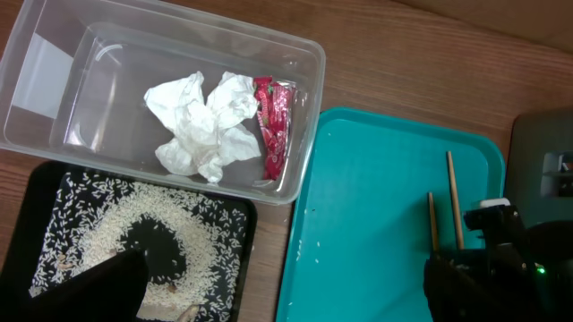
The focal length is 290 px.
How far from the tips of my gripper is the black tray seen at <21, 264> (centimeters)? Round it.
About 42 cm
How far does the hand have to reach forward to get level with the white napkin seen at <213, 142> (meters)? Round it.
About 0.26 m
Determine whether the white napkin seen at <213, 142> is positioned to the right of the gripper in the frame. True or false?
False
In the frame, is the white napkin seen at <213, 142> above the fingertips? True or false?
True
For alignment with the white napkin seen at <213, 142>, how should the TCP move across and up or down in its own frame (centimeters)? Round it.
9 cm to the left and 7 cm down
